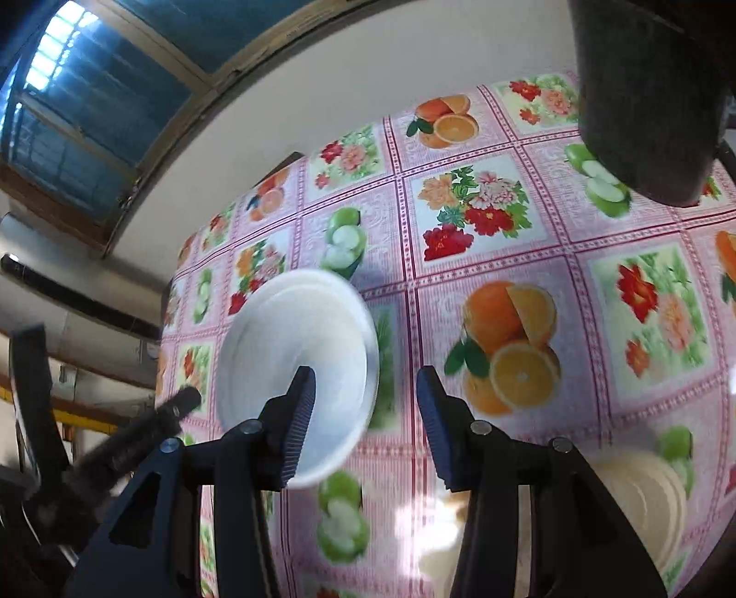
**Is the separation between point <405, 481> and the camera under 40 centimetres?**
Yes

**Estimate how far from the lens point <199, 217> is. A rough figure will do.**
Close to 118 centimetres.

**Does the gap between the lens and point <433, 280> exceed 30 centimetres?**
No

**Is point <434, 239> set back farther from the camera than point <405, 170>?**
No

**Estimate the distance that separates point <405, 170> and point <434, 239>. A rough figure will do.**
Close to 9 centimetres.

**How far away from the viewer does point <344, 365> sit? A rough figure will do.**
The camera is 20 centimetres from point <344, 365>.

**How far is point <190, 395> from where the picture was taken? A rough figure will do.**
Looks like 18 centimetres.

